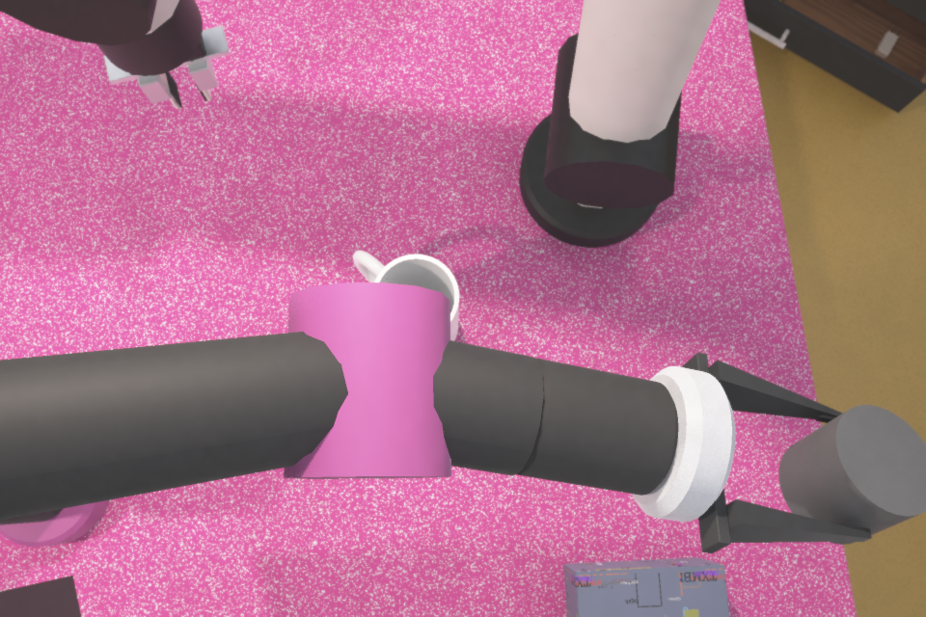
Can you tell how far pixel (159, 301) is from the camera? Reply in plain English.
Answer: Roughly 75.9 cm.
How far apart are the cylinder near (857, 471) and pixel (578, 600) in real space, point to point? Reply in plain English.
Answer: I get 29.8 cm.
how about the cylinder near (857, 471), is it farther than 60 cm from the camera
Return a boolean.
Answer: False
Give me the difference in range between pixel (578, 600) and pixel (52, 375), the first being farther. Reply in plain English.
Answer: Just about 35.5 cm.
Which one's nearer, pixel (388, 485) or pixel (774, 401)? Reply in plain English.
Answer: Pixel (774, 401), by the look of it.
